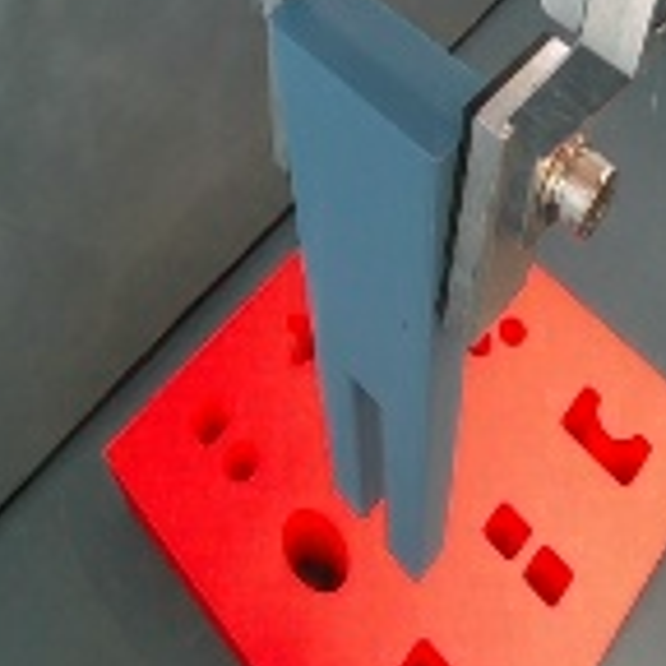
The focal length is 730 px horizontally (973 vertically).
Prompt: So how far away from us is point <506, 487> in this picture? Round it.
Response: 36 centimeters

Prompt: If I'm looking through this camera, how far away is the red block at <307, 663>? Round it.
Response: 32 centimeters

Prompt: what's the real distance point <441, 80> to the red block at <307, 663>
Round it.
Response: 25 centimeters

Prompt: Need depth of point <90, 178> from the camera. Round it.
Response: 42 centimeters

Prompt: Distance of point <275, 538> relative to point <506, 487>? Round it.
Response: 11 centimeters

